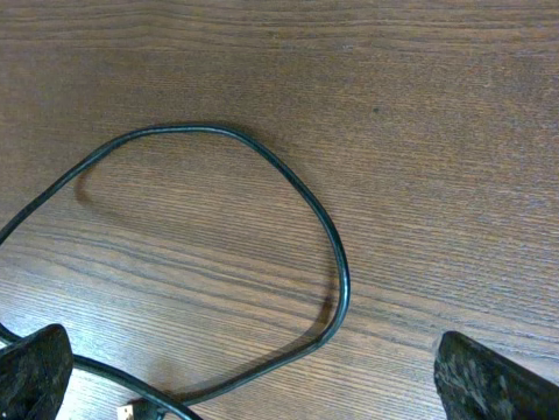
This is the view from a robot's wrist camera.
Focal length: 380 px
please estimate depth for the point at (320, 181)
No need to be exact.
231 mm.
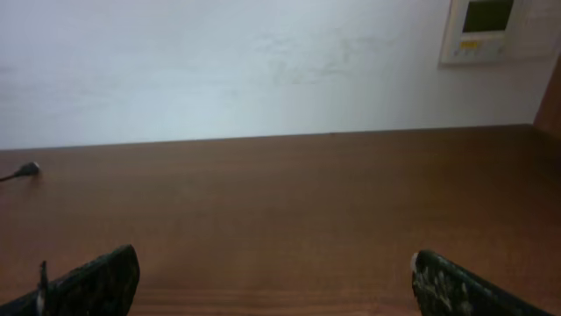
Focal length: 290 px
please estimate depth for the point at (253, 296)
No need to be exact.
285 mm.
